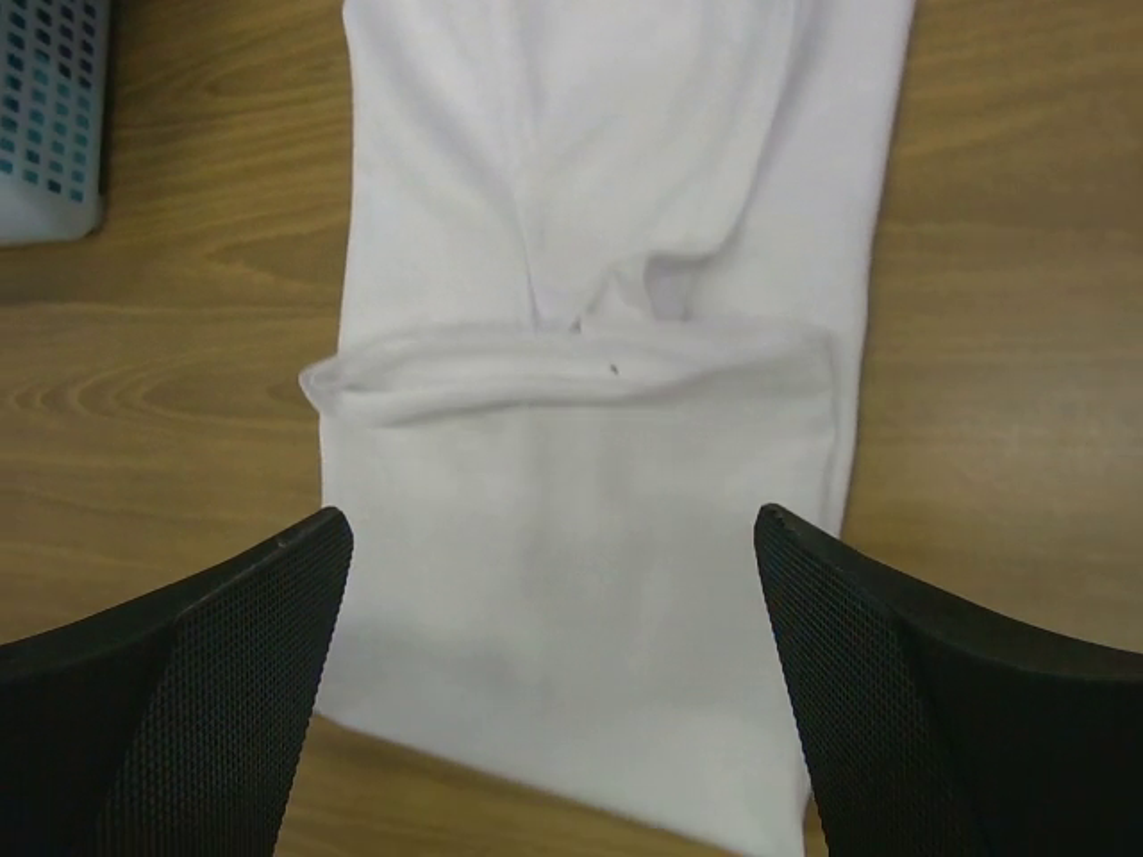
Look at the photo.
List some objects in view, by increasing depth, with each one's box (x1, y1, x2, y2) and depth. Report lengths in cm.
- white cloth: [304, 0, 911, 857]; 27.6 cm
- gray plastic basket: [0, 0, 111, 243]; 36.4 cm

